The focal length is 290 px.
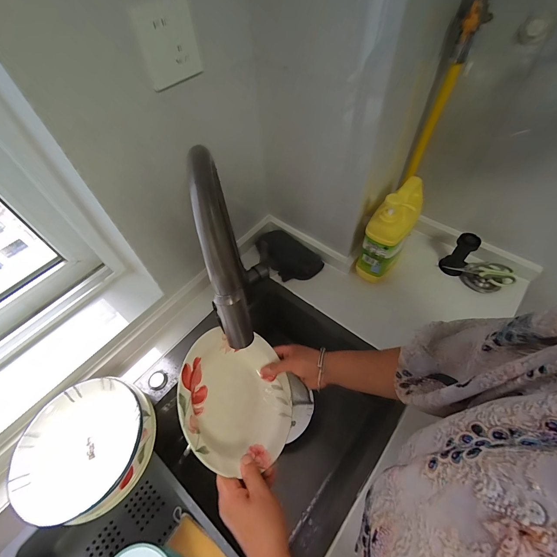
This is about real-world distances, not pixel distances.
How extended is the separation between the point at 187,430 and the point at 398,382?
28.8cm

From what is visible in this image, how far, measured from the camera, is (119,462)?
17.66 inches

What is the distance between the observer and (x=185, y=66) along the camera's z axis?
432 millimetres

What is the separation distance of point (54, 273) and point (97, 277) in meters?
0.09

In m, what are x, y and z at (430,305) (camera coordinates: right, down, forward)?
(0.370, 0.065, 0.705)

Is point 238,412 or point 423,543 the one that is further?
point 238,412

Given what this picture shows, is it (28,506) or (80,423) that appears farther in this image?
(80,423)

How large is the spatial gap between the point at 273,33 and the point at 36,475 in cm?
84.8

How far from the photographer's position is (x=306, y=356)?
49.7cm

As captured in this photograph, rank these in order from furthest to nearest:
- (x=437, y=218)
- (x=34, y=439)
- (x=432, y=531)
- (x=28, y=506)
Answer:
(x=437, y=218) → (x=34, y=439) → (x=28, y=506) → (x=432, y=531)

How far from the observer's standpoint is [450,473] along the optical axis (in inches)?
9.74

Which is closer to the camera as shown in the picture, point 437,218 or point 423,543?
point 423,543

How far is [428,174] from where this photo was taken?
26.85 inches

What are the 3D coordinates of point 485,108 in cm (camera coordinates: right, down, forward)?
(38.4, -31.6, 53.8)

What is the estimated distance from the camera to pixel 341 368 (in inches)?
17.98

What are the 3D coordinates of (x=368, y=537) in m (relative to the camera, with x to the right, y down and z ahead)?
(0.095, 0.273, 0.308)

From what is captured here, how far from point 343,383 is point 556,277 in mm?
558

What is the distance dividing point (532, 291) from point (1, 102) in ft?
3.36

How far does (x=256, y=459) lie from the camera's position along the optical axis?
414 mm

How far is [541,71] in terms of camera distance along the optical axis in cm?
46.7

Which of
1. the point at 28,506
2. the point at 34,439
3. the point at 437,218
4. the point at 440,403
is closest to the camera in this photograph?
the point at 440,403

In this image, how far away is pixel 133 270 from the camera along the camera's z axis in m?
0.68

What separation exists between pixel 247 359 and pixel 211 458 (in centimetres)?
16.3
